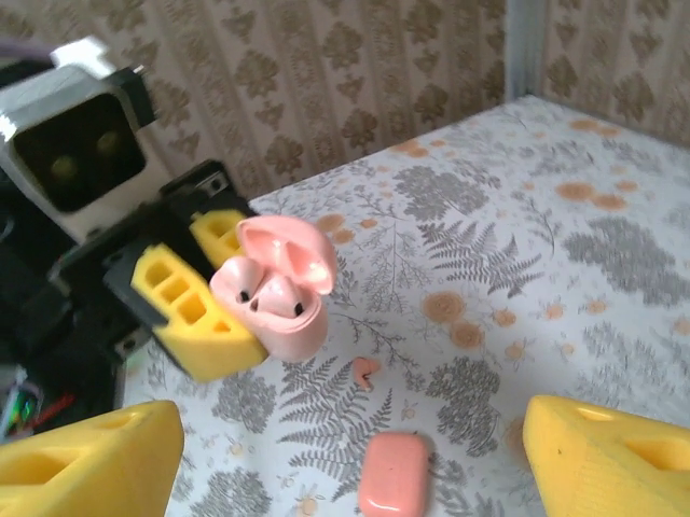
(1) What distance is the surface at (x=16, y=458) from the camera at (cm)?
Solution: 6.8cm
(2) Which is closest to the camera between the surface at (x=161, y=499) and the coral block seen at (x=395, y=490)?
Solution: the surface at (x=161, y=499)
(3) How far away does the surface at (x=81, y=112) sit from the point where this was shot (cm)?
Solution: 14.4cm
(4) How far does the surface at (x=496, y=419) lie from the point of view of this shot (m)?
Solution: 0.313m
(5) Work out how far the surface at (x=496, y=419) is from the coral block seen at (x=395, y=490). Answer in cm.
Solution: 9.6cm
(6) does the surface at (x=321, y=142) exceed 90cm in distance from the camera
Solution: nope
